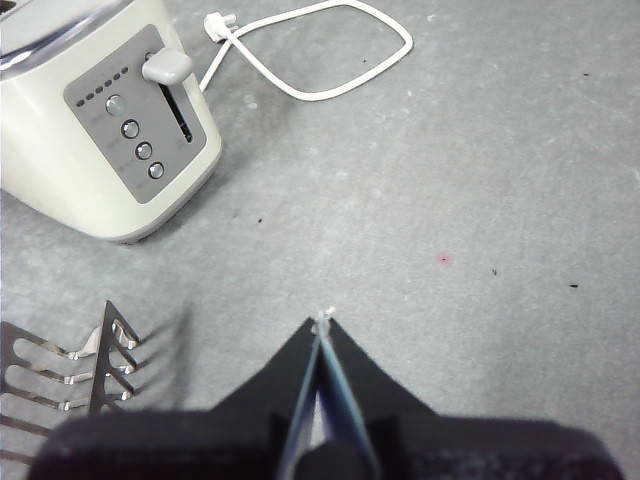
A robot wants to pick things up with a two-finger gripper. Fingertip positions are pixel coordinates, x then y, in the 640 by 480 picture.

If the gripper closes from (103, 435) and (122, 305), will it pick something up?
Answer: Yes

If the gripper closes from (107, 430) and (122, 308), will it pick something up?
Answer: Yes

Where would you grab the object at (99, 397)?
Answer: [[109, 430], [124, 308]]

